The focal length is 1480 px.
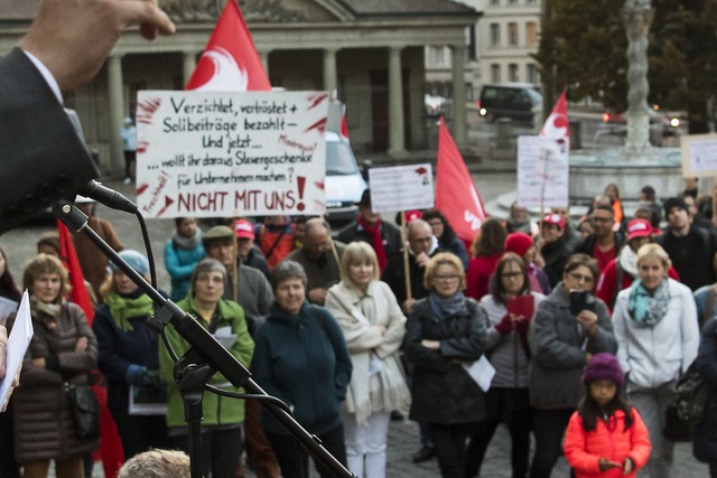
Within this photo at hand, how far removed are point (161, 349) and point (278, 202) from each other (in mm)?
1995

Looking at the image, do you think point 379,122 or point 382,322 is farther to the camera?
point 379,122

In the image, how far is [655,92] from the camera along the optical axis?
129ft

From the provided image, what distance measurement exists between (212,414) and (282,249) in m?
6.13

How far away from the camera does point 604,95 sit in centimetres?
4007

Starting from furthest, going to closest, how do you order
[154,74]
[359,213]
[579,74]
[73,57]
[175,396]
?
[154,74] > [579,74] > [359,213] > [175,396] > [73,57]

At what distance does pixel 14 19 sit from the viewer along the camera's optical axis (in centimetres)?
4168

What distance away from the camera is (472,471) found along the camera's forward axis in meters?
10.1

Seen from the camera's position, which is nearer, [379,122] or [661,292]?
[661,292]

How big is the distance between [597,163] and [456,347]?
75.0ft

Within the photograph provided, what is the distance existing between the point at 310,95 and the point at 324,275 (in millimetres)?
2674

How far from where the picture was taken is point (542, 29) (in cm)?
4108

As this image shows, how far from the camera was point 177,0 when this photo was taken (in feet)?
154

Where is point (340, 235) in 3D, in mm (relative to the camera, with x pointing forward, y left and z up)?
(16937, 209, 38)

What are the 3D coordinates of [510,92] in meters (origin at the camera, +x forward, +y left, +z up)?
(57.84, -5.95, 5.74)

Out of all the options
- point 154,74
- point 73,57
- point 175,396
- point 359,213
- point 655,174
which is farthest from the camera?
point 154,74

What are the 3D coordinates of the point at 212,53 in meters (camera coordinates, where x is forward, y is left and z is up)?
(10.88, 1.07, 1.36)

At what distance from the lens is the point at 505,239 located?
12.7 m

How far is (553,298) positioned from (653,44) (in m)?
30.7

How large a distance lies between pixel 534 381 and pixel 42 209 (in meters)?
8.18

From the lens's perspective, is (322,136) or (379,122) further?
(379,122)

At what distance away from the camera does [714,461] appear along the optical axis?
8972 mm

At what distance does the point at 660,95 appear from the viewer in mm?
39249
